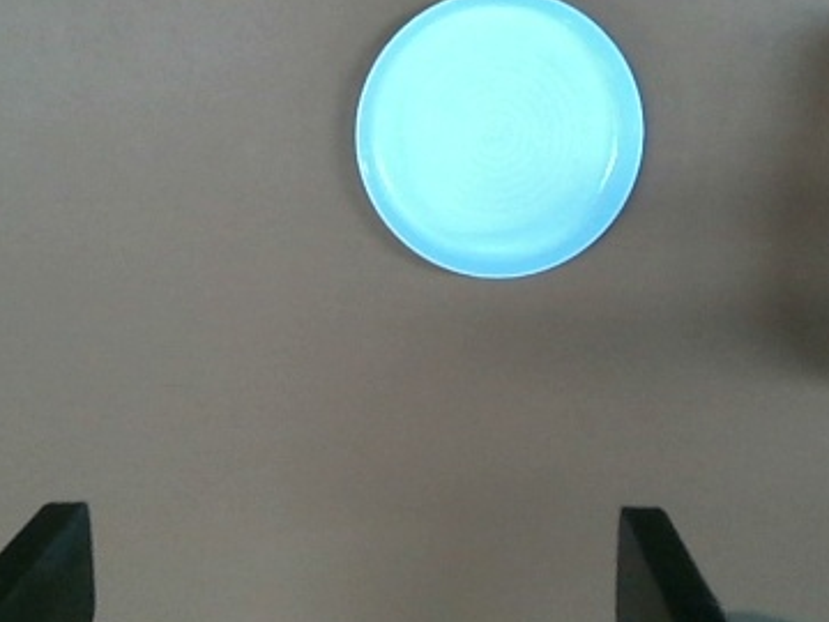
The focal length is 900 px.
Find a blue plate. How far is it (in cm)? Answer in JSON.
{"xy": [498, 167], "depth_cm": 59.3}
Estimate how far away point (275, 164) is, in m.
0.59
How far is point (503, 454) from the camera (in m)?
0.62
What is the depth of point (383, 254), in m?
0.60
